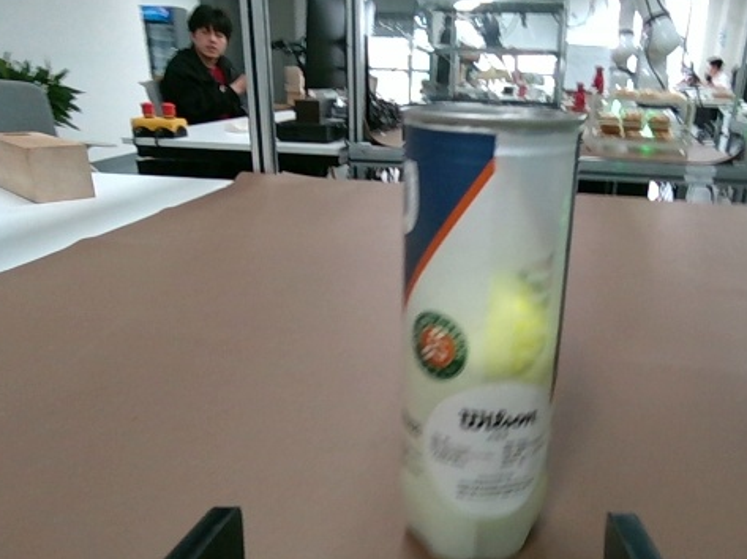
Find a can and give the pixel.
<482, 332>
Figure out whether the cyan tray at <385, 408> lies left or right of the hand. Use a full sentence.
I can't spot any cyan tray.
